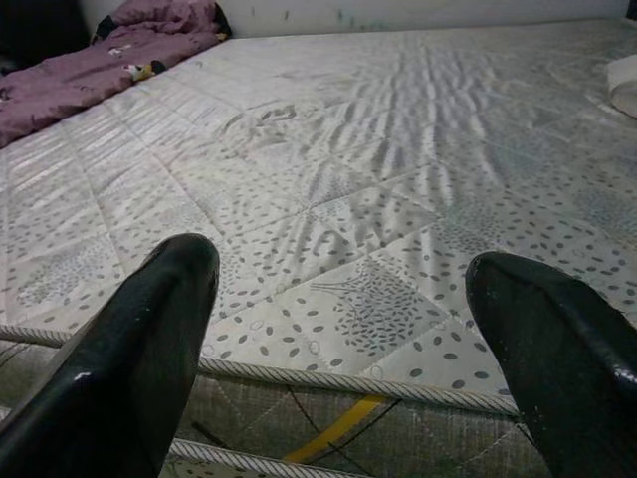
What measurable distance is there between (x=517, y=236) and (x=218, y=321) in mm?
281

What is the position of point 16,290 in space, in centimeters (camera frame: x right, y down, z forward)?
(-28.3, 4.9, 37.5)

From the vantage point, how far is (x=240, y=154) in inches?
23.14

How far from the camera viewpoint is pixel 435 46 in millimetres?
1088

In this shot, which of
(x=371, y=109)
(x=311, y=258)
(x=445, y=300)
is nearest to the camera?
(x=445, y=300)

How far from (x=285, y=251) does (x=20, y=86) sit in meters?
1.02

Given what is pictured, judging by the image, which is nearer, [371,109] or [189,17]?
[371,109]

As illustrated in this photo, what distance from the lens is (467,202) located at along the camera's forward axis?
434 mm

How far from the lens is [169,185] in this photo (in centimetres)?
52.4

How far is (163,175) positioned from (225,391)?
1.193ft

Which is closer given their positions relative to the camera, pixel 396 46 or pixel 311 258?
pixel 311 258

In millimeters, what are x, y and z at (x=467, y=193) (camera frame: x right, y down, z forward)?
(163, -49, 450)

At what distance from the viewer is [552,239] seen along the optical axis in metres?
0.37

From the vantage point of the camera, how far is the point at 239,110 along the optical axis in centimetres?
76.1

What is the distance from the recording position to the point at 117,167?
0.59 meters

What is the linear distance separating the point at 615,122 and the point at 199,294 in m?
0.71

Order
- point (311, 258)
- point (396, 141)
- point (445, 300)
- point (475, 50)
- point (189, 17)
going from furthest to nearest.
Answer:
point (189, 17), point (475, 50), point (396, 141), point (311, 258), point (445, 300)

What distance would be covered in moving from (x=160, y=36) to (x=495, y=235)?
1384 mm

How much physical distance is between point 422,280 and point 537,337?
27.0 centimetres

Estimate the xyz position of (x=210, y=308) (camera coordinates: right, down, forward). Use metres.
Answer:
(-0.028, 0.018, 0.101)

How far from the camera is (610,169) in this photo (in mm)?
479

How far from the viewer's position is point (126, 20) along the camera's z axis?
1422mm

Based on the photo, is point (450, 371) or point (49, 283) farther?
point (49, 283)
